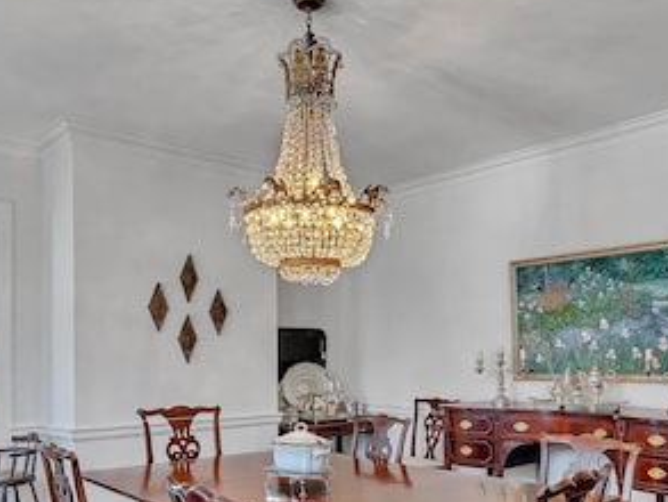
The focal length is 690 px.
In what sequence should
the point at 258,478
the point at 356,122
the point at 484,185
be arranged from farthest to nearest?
1. the point at 484,185
2. the point at 356,122
3. the point at 258,478

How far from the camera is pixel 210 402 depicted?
4.82 m

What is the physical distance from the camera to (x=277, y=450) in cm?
273

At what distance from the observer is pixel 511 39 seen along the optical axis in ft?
10.8

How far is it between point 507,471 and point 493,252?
1.58 metres

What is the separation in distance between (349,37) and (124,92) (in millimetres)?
1371

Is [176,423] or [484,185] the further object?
[484,185]

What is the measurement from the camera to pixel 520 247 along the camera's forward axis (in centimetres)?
493

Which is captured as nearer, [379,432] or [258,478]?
[258,478]

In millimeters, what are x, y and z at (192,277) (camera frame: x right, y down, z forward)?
(-984, 200, 4821)

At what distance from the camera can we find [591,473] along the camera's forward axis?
71.0 inches

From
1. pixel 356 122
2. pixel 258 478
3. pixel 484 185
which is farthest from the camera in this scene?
pixel 484 185

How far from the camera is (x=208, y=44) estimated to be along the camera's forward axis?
3.32 metres

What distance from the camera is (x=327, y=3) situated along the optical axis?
294cm

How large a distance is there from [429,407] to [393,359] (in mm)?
577

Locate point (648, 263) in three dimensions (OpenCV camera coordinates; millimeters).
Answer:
(1912, 92, 4217)

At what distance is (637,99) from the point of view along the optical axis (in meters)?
4.01

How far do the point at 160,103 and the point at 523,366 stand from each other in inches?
115

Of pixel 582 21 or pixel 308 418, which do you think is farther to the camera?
pixel 308 418

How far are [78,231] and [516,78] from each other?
8.93ft

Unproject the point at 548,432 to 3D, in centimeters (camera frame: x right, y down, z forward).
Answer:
(129, 110, 403)

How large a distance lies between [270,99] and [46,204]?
1.82 m

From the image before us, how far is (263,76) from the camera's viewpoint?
3676 mm
